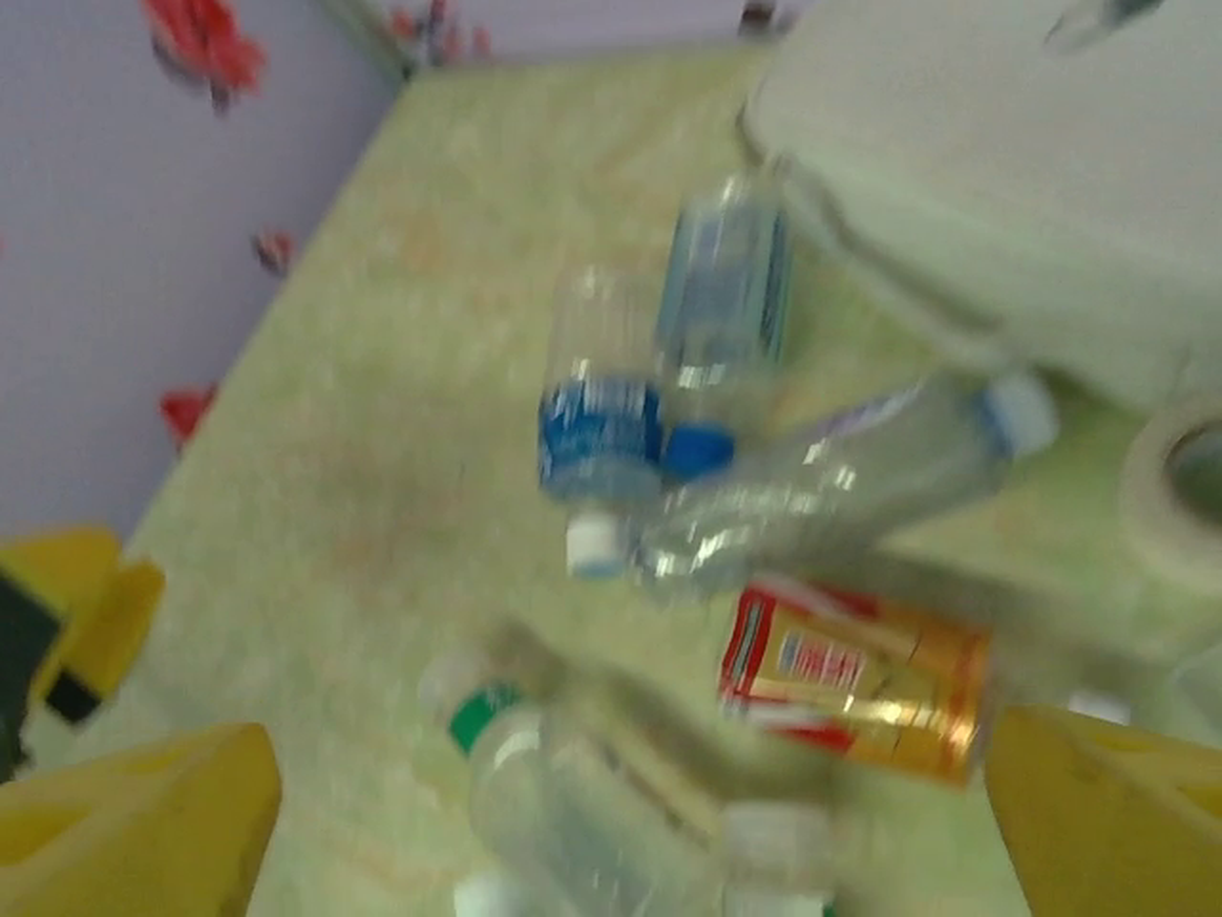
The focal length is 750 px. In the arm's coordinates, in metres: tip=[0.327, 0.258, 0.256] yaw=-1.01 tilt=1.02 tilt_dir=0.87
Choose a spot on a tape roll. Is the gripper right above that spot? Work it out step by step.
Tape roll: pixel (1182, 478)
Spot straight below the gripper: (915, 833)
Error right in the picture ≈ 0.116 m
Error up in the picture ≈ 0.106 m
Picture right, in the arm's axes = (cos(yaw), sin(yaw)) = (cos(-1.01), sin(-1.01)) = (0.532, -0.847)
Picture up, in the arm's axes = (-sin(yaw), cos(yaw)) = (0.847, 0.532)
Move = error right × picture right + error up × picture up = 0.116 × (0.532, -0.847) + 0.106 × (0.847, 0.532) = (0.151, -0.042) m
Target = tip + move = (0.327, 0.258) + (0.151, -0.042) = (0.478, 0.216) m
Length of the move = √(0.151² + (-0.042)²) = 0.157 m
Lined up (within 0.02 m)? 0.157 ≥ 0.02, so no
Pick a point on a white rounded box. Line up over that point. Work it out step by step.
White rounded box: pixel (995, 172)
Spot straight below the gripper: (915, 833)
Error right in the picture ≈ 0.086 m
Error up in the picture ≈ 0.212 m
Picture right, in the arm's axes = (cos(yaw), sin(yaw)) = (cos(-1.01), sin(-1.01)) = (0.532, -0.847)
Picture up, in the arm's axes = (-sin(yaw), cos(yaw)) = (0.847, 0.532)
Move = error right × picture right + error up × picture up = 0.086 × (0.532, -0.847) + 0.212 × (0.847, 0.532) = (0.225, 0.040) m
Target = tip + move = (0.327, 0.258) + (0.225, 0.040) = (0.552, 0.298) m
Length of the move = √(0.225² + 0.040²) = 0.229 m
Lined up before moving (within 0.02 m)? 0.229 ≥ 0.02, so no
